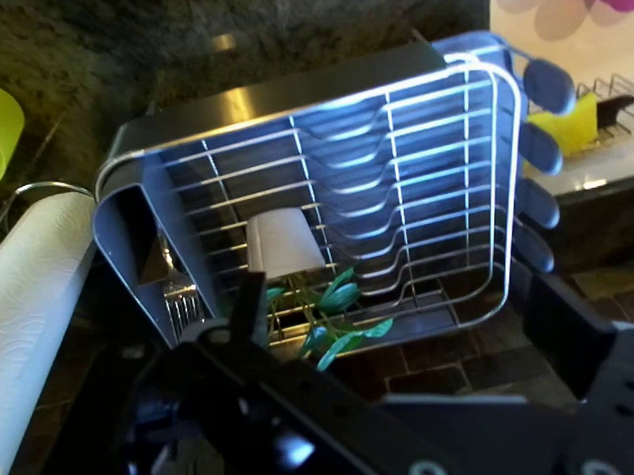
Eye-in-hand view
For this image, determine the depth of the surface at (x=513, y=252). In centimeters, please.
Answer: 54.4 centimeters.
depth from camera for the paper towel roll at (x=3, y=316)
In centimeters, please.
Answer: 36.5 centimeters.
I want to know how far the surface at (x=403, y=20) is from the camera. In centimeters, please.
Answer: 45.5 centimeters.
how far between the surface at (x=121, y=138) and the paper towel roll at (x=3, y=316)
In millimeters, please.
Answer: 166 millimeters.
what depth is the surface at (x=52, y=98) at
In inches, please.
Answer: 17.9 inches.
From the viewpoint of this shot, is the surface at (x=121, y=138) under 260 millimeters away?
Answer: No.
